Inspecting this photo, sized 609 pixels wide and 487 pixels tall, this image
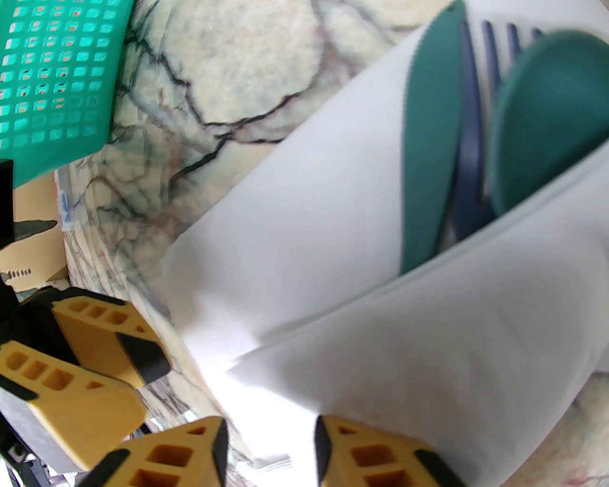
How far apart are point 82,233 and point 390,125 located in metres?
0.358

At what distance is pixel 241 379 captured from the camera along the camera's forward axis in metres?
0.125

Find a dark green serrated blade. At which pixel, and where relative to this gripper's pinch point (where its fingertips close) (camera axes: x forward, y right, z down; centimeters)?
(427, 142), offset (-2.9, 3.1, -7.1)

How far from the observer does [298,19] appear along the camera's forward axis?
79mm

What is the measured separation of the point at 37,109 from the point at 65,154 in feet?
0.142

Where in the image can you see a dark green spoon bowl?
(542, 119)

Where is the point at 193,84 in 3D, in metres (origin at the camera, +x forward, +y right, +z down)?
(0.120, -0.035, -0.069)

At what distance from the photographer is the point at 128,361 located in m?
0.120

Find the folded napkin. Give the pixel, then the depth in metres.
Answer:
(309, 213), 0.090 metres

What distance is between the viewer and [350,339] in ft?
0.271

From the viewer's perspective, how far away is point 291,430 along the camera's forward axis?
0.111 meters

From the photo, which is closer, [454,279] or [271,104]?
[454,279]

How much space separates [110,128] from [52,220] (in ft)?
1.358

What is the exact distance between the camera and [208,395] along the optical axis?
16.4cm

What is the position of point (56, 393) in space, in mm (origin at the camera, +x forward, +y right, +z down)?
(75, -70, 47)

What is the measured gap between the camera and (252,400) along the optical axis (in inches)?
5.04

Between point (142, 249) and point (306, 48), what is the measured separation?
15.3 cm

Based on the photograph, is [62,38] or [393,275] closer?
[393,275]

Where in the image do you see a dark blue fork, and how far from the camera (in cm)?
(471, 157), 5.4 cm

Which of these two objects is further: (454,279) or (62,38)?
(62,38)

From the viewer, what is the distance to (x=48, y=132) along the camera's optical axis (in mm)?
153
